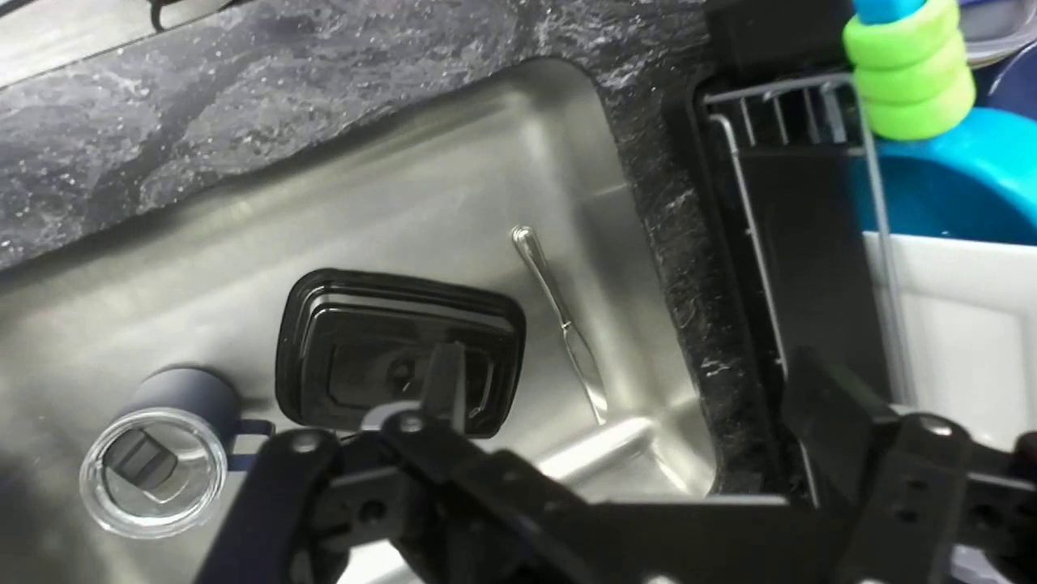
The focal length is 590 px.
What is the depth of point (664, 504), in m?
0.095
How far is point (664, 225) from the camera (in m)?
0.443
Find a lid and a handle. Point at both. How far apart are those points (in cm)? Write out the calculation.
Lid: pixel (152, 471), depth ≈ 41.5 cm
Handle: pixel (523, 236), depth ≈ 55.9 cm
Offset in the image plane ≈ 31.5 cm
Depth offset = 55.9 − 41.5 = 14.4 cm
Distance = √(offset in the image plane² + depth offset²) = √(31.5² + 14.4²) = 34.6 cm
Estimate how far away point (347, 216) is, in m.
0.511
